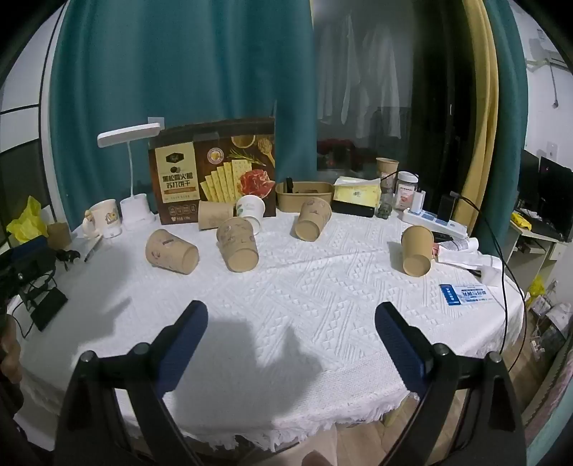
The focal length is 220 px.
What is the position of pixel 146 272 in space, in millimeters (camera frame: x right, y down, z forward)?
(-279, 62, 359)

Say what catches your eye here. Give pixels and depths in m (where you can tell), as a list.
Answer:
- brown tray (304, 195)
- plain brown cup (417, 251): 0.330 m

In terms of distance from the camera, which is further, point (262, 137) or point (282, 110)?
point (282, 110)

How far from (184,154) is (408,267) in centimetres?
54.4

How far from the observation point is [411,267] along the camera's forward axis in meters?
0.343

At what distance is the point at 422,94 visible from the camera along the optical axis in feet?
2.763

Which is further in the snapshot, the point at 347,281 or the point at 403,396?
the point at 347,281

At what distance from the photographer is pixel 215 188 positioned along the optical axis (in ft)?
1.701

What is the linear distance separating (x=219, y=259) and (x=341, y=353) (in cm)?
28.1

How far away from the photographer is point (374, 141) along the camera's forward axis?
1174 mm

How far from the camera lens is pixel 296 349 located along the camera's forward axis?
243mm

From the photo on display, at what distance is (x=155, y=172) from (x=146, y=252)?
0.252 meters

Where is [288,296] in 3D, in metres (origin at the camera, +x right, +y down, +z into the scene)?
(-0.002, 0.084, 0.323)

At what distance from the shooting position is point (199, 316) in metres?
0.094

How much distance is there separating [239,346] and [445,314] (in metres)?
0.305

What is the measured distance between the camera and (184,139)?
1.463ft

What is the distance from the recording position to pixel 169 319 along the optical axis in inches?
10.67

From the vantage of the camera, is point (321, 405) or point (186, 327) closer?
point (186, 327)
